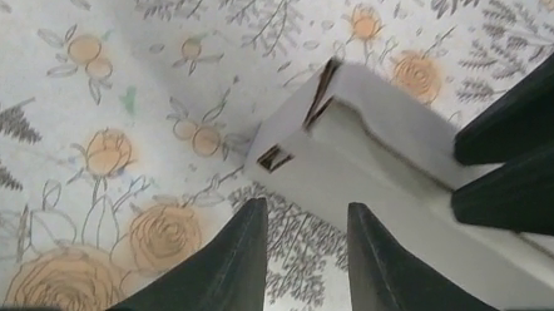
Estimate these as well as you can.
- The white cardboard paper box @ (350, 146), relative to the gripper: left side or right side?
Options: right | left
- right
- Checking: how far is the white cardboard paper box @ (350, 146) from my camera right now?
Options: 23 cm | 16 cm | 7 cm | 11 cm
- 16 cm
